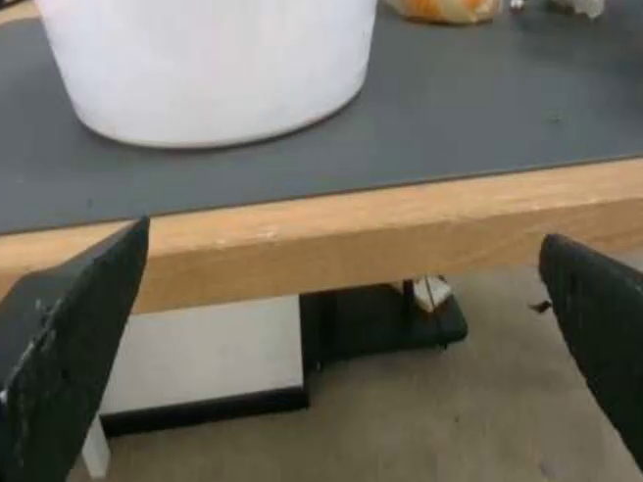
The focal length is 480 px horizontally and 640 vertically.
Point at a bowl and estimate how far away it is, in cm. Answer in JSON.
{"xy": [208, 18], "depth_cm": 22.0}
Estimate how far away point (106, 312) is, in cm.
10.1
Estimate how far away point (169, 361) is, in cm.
110.5
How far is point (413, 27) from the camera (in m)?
0.420
